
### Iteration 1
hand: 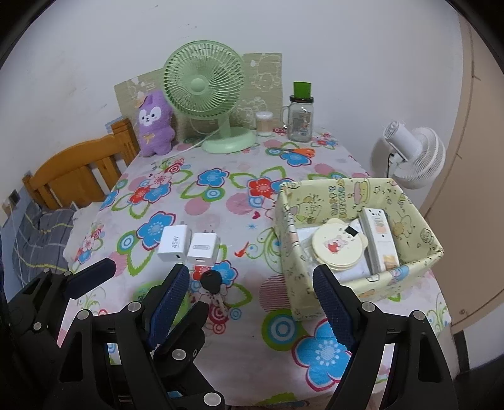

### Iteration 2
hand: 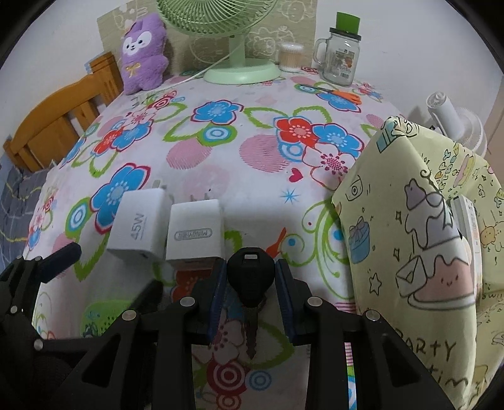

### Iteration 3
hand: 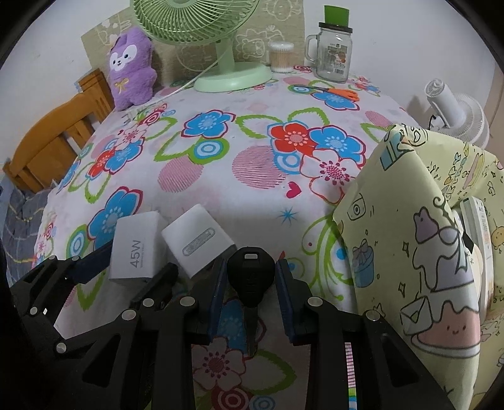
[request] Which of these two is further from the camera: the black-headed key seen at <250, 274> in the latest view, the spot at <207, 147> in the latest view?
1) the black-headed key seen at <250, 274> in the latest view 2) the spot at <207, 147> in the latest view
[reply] 2
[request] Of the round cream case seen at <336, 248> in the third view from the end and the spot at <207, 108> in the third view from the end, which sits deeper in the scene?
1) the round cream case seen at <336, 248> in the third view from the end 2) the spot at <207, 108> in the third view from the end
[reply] 2
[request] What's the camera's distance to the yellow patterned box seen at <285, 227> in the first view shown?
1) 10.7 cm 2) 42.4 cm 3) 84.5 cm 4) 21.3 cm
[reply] 4
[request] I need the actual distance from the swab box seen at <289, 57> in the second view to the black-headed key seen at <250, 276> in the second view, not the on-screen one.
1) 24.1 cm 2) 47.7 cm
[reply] 2
